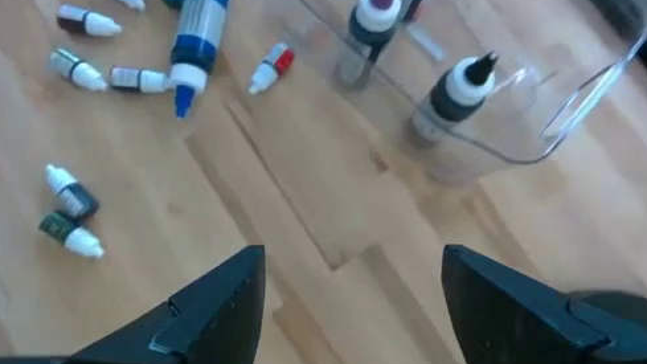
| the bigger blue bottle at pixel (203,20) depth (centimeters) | 34.0 |
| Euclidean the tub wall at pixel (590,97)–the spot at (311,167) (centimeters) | 26.9 |
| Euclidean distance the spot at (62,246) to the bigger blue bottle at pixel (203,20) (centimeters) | 20.3 |
